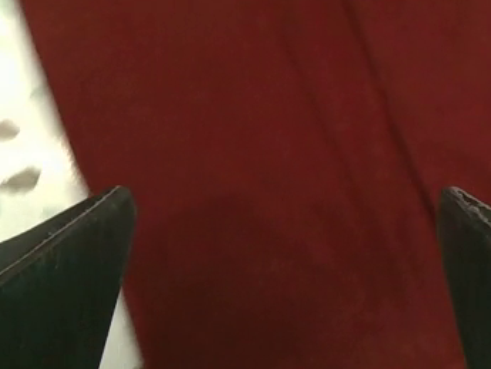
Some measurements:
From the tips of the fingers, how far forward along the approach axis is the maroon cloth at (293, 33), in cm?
10.5
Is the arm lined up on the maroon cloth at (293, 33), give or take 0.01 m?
no
